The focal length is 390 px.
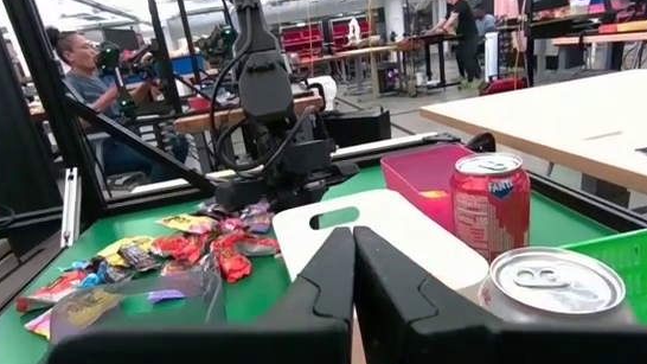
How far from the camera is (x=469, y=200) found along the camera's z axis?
0.332 m

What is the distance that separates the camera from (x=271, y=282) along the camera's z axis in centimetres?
43.1

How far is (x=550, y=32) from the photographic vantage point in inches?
139.33

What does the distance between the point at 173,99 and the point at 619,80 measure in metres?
1.984

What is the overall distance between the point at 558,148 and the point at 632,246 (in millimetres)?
369

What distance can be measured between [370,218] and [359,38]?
4552mm

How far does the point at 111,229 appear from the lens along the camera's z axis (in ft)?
2.203

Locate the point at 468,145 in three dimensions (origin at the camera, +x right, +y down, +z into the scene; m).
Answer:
(0.272, -0.069, 0.732)

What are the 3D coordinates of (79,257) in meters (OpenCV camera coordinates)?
(-0.375, 0.117, 0.576)

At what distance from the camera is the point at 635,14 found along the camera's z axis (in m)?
3.153

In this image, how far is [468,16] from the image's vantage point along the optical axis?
13.878ft

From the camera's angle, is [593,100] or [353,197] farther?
[593,100]

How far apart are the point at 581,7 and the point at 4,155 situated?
15.946 feet

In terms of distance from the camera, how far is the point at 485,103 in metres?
1.099

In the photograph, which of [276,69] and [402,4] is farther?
[402,4]

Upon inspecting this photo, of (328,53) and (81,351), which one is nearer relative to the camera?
(81,351)

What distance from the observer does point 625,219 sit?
0.429 meters

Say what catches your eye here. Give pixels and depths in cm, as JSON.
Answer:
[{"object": "soda cans", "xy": [492, 199], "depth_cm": 32.0}]
